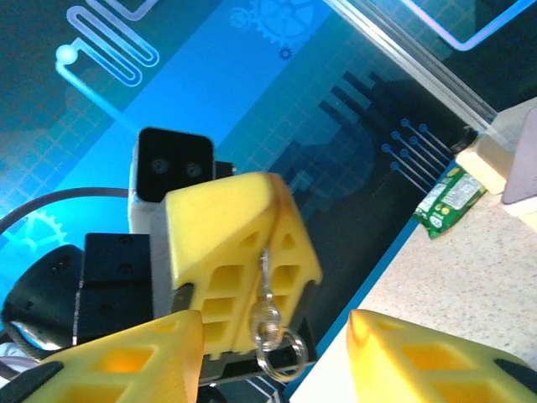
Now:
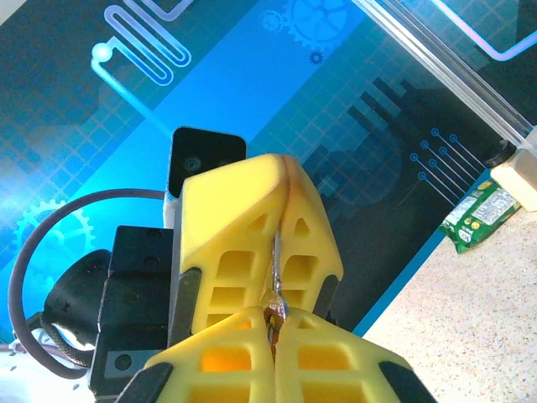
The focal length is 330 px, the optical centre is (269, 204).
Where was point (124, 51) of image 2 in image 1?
[90, 53]
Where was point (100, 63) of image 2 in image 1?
[65, 65]
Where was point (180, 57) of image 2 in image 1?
[148, 57]
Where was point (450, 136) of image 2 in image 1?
[419, 126]
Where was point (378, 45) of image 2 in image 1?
[346, 39]
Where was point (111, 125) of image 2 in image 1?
[80, 128]
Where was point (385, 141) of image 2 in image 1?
[357, 133]
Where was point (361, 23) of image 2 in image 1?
[328, 18]
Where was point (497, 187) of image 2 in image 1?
[464, 173]
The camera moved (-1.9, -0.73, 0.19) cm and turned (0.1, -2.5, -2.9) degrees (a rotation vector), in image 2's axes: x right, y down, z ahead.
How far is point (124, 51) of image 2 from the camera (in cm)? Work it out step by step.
In image 1: (90, 53)
Lens distortion: small
Corrected for the turn = (90, 53) rotated by (-0.1, 2.5, 2.9) degrees = (116, 49)
Disparity in x = 116 - 124 = -8 px, too small to triangulate
Depth by eye: about 66.1 cm
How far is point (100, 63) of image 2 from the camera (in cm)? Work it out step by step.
In image 1: (65, 65)
Lens distortion: small
Corrected for the turn = (65, 65) rotated by (-0.1, 2.5, 2.9) degrees = (92, 60)
Disparity in x = 92 - 100 = -8 px, too small to triangulate
Depth by eye: about 65.5 cm
